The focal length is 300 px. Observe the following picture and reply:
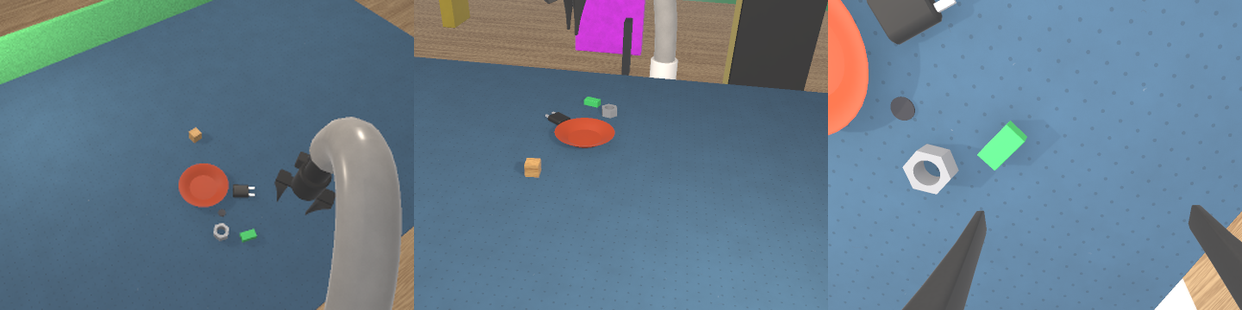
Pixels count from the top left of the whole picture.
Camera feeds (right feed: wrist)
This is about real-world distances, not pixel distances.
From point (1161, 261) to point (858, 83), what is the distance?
33.1cm

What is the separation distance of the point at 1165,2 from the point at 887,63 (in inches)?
9.32

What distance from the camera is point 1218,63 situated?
238mm

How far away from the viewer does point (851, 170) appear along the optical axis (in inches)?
12.51

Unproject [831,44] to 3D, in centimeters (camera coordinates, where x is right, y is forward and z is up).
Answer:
(-17.1, 27.2, 9.4)

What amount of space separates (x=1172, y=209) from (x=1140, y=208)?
0.102 ft

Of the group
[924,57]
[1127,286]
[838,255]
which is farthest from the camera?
[838,255]

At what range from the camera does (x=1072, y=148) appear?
11.01 inches

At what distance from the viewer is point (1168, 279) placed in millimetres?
316

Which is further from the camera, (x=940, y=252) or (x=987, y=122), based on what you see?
(x=940, y=252)

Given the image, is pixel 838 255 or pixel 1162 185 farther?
pixel 838 255

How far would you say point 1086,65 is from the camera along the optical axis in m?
0.253

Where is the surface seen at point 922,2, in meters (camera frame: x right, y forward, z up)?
(-0.085, 0.239, 0.116)

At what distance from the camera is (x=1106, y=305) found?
337 millimetres

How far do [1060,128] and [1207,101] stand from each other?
0.422 ft

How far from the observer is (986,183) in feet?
0.996

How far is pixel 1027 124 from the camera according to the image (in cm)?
27.8
